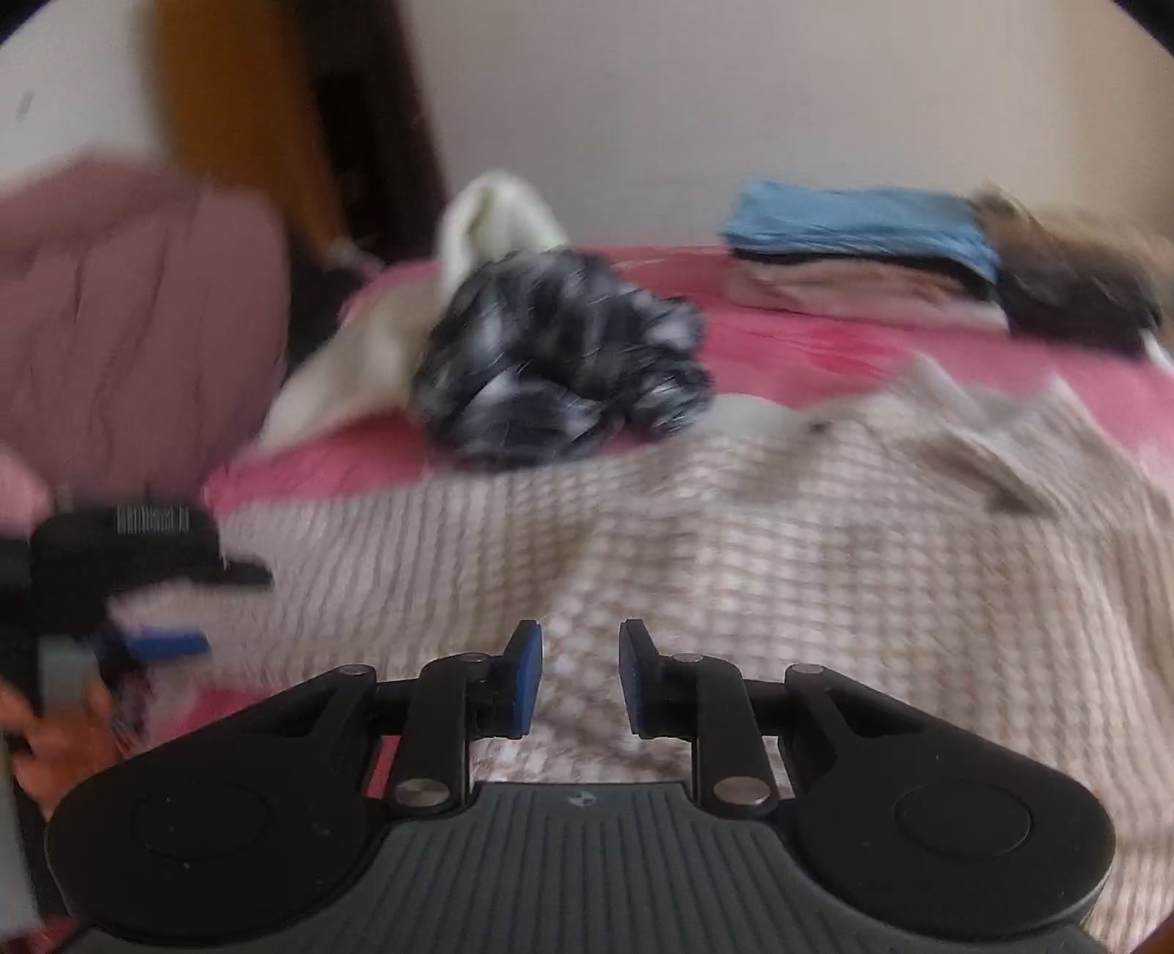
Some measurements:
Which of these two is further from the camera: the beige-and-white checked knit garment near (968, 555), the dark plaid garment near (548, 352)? dark plaid garment
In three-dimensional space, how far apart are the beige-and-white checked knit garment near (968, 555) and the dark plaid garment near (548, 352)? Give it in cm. 27.0
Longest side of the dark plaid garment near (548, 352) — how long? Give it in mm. 198
